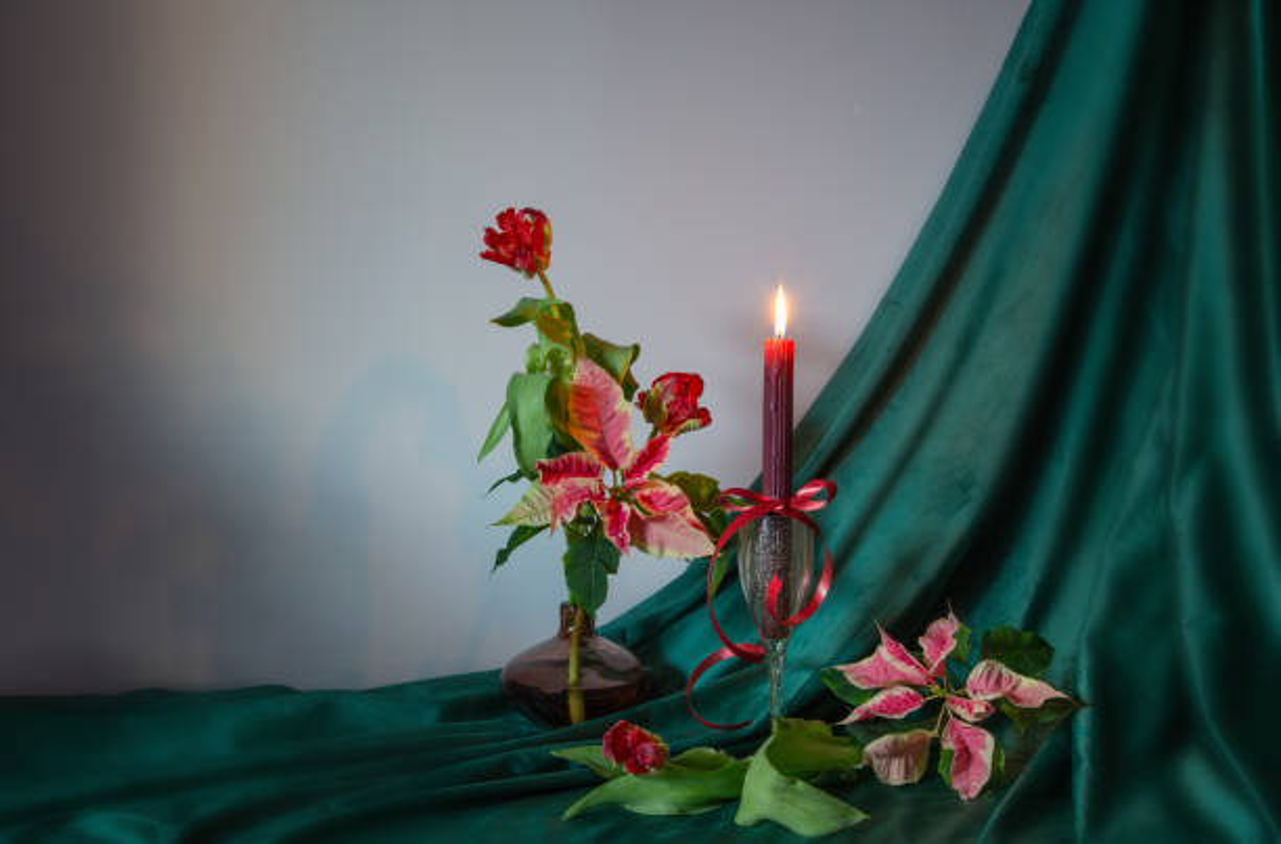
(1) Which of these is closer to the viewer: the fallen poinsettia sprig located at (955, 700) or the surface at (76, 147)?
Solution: The fallen poinsettia sprig located at (955, 700), I think.
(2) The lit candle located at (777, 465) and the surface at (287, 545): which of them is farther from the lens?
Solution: The surface at (287, 545), by depth.
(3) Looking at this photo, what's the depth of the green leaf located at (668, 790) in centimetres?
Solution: I'd estimate 109.4 cm.
